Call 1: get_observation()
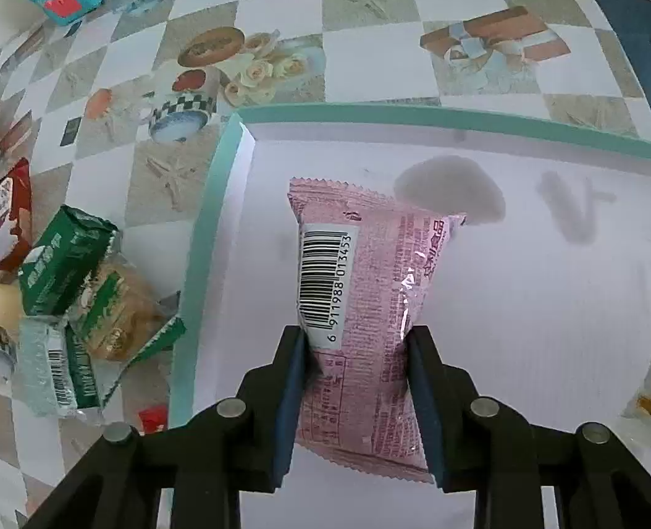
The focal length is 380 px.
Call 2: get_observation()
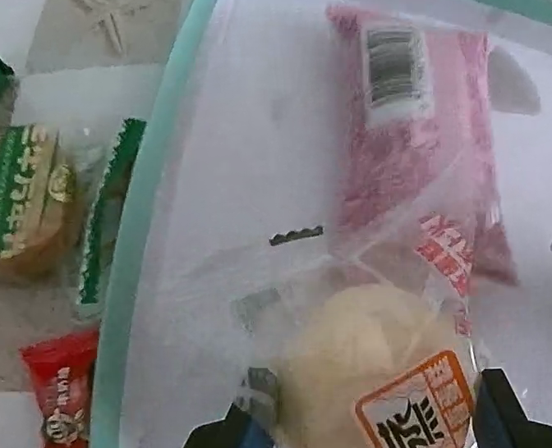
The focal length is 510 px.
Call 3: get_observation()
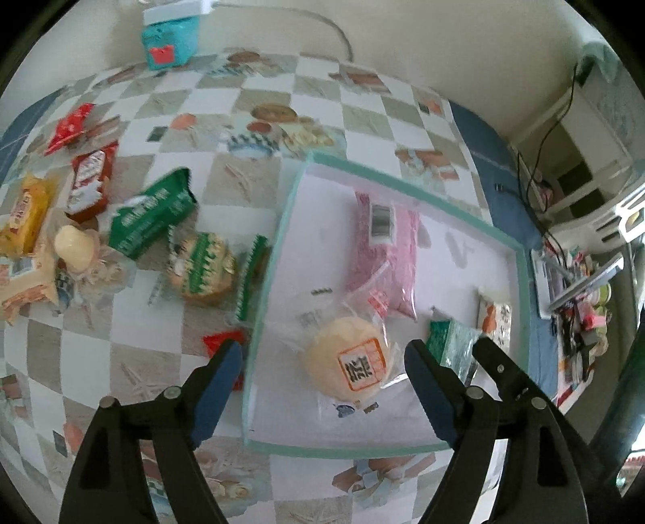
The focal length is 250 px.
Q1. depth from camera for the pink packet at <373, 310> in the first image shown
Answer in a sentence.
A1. It's roughly 112 mm from the lens.

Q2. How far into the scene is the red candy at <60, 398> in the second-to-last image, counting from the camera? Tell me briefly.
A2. About 138 mm.

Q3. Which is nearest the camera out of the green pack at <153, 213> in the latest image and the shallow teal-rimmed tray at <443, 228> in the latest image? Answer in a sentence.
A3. It looks like the green pack is nearer.

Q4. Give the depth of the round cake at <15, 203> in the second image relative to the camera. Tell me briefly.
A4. Depth: 147 mm.

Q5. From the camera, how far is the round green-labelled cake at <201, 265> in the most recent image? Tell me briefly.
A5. 154 mm, roughly.

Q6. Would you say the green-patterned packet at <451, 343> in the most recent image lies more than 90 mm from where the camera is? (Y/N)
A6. Y

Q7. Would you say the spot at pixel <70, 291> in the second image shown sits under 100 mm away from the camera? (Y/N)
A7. N

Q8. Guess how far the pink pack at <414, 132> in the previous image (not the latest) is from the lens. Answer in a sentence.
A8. The pink pack at <414, 132> in the previous image (not the latest) sits about 145 mm away.

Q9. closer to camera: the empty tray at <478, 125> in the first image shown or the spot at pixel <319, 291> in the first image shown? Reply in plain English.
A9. Looks like the spot at pixel <319, 291> in the first image shown.

